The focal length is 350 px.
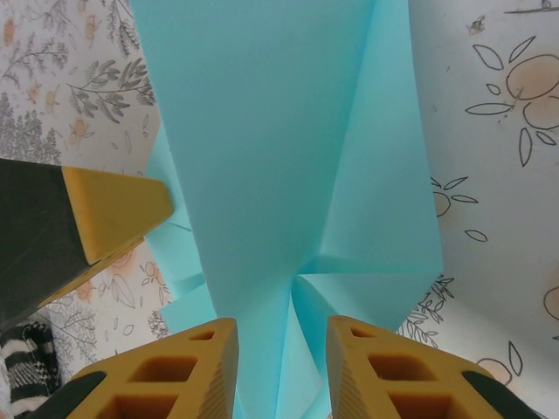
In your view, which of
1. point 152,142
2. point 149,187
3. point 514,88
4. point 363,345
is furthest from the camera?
point 152,142

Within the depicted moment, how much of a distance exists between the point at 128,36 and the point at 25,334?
226 millimetres

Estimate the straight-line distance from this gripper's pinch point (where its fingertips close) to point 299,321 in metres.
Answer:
0.033

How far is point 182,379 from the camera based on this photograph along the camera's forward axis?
2.90 inches

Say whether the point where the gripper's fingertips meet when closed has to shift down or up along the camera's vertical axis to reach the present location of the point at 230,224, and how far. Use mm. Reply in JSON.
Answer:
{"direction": "up", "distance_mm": 29}

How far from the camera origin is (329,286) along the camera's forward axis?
0.120 m

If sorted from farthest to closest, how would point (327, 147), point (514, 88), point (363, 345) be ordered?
point (327, 147)
point (514, 88)
point (363, 345)

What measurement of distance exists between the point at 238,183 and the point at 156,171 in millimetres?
67

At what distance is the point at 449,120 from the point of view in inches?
4.08

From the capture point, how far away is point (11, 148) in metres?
0.291

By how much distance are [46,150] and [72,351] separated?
0.489 ft

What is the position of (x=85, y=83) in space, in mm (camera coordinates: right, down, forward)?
(-125, -80, 219)

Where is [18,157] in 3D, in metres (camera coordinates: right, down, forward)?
(-0.217, -0.043, 0.283)

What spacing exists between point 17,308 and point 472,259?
145mm

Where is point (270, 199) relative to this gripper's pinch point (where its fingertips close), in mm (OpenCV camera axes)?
(-4, -37, 19)

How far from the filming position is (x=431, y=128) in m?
0.107

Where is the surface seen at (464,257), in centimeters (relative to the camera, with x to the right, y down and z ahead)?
(5.6, 1.5, 10.3)

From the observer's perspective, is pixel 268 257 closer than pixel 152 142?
Yes

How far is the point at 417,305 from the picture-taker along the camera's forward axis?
0.112 metres

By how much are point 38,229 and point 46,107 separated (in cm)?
18.2

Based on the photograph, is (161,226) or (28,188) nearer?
(28,188)

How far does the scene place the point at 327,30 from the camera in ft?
0.351

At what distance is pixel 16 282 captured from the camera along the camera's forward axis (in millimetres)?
113

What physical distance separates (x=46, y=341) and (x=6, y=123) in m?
0.187

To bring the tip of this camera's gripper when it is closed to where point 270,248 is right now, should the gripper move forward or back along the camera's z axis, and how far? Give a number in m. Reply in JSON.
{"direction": "forward", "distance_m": 0.023}

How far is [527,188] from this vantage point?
0.094 meters

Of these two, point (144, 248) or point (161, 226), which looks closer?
point (161, 226)
